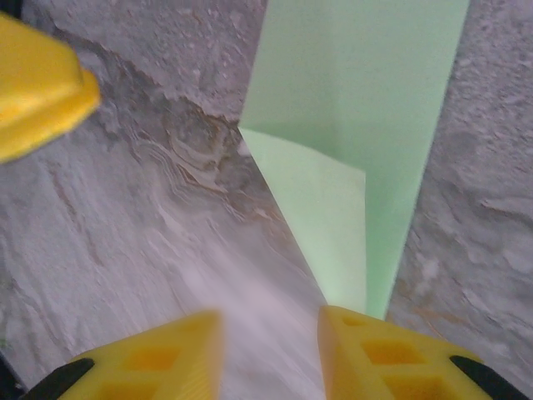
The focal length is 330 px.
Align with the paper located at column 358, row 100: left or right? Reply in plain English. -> Easy: right.
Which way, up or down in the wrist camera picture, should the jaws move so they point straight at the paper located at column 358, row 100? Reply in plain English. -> Move the hand up.
